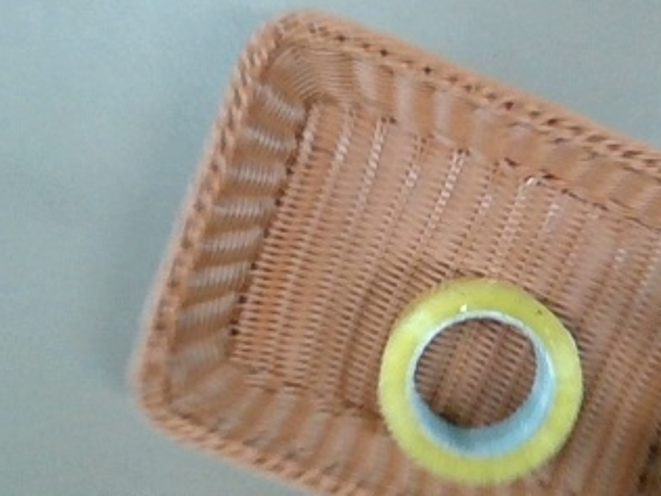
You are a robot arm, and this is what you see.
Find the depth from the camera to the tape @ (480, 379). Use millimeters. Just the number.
499

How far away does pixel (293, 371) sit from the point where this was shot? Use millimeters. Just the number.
512

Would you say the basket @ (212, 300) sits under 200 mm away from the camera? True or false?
False.

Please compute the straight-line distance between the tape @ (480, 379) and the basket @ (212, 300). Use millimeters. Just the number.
170

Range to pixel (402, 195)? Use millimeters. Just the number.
491

